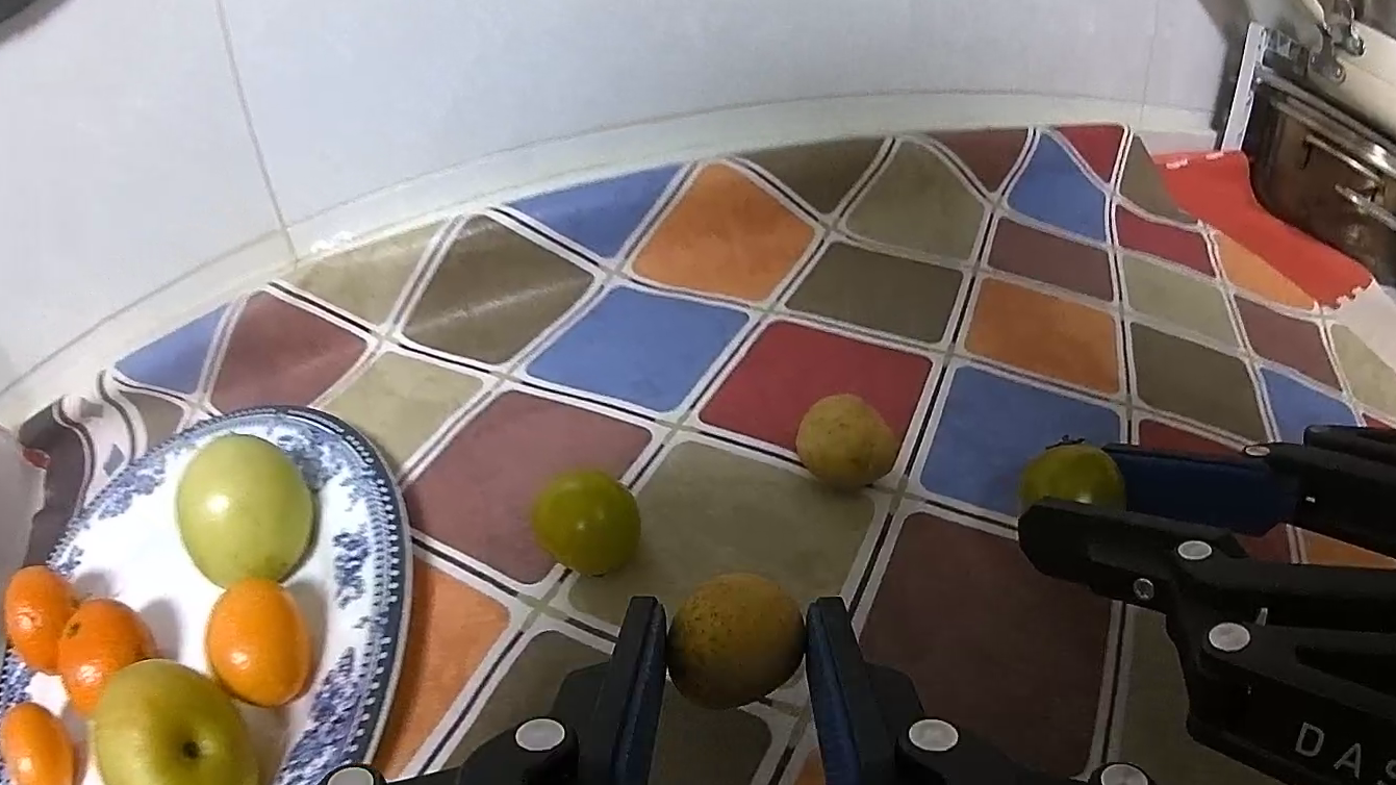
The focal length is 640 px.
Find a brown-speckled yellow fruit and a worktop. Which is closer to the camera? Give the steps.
Brown-speckled yellow fruit: at (736, 639), depth ≈ 11.4 cm
Worktop: at (638, 350), depth ≈ 24.1 cm
Comparison: 11.4 < 24.1
Closer: brown-speckled yellow fruit
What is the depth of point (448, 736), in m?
0.136
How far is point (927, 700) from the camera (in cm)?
14.2
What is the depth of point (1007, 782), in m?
0.067
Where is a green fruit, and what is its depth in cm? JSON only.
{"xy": [1067, 475], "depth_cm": 14.3}
